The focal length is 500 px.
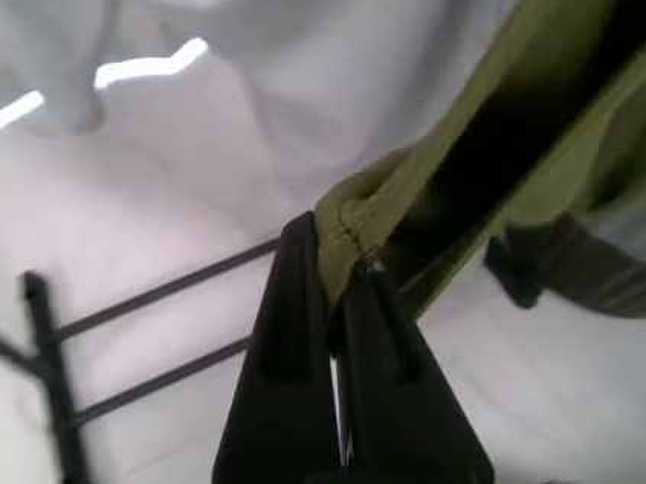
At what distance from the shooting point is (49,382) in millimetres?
674

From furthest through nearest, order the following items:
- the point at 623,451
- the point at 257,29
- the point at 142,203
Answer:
the point at 142,203
the point at 623,451
the point at 257,29

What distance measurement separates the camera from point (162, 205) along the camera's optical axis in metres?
0.881

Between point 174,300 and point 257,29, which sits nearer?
point 257,29

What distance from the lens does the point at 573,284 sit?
0.782 meters

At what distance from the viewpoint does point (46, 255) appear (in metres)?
0.823

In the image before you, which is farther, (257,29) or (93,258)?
(93,258)

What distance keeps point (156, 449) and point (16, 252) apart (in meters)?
0.437

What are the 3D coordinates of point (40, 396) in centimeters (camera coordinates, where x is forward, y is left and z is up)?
(70.5, 42.5, -23.3)

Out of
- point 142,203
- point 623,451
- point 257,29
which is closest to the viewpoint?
point 257,29

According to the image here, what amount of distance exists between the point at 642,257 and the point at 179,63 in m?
0.935

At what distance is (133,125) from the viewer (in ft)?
3.230

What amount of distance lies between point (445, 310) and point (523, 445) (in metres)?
0.213

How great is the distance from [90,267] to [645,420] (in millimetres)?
871

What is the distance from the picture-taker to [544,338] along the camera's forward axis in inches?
30.93

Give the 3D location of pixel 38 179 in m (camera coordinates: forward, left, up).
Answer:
(0.905, 0.547, 0.120)

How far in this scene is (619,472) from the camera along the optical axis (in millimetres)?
688

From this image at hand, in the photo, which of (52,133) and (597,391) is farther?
(52,133)

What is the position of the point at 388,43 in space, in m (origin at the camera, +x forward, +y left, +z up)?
(0.329, -0.042, 0.130)

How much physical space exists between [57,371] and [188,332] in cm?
19.9

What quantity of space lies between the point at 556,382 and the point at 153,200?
72.0 cm

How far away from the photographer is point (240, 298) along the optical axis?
0.791 meters

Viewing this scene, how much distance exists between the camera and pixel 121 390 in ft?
2.332
